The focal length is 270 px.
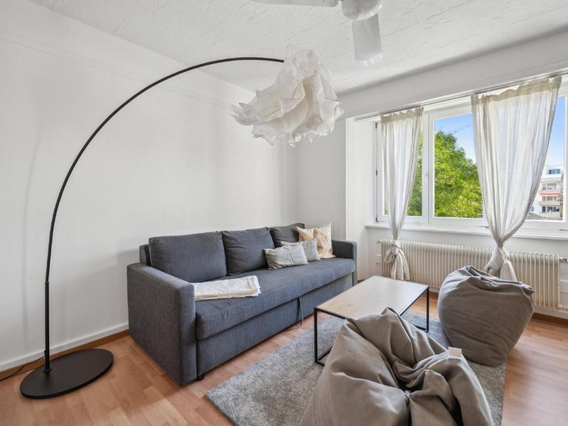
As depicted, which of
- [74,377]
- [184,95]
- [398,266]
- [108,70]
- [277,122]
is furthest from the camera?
[398,266]

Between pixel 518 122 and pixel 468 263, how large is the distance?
4.98 feet

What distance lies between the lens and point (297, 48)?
251 cm

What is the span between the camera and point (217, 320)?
179cm

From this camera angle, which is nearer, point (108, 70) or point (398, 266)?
point (108, 70)

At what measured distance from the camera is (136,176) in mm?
2470

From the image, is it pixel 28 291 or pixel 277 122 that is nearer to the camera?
pixel 277 122

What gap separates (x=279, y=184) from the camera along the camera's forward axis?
12.8ft

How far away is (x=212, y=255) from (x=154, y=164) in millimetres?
1033

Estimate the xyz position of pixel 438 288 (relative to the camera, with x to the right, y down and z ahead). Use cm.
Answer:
(187, 91, 315)

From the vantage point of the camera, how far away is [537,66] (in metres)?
2.33

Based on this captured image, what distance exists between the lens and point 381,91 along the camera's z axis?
330 cm

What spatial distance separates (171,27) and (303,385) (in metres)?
2.86

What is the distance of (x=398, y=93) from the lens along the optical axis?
317 cm

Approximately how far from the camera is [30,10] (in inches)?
76.0

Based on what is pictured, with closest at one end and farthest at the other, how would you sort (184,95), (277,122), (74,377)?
(277,122), (74,377), (184,95)

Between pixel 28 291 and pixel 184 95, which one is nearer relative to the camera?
pixel 28 291

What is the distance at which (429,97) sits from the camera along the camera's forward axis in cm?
293

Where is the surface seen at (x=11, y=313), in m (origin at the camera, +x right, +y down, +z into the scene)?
(-1.90, 0.70, 1.91)

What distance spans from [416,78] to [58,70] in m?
3.42

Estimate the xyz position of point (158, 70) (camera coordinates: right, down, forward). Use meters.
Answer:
(-1.20, -1.37, 2.58)

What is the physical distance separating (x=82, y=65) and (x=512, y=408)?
3.79m

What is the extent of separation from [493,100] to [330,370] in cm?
312
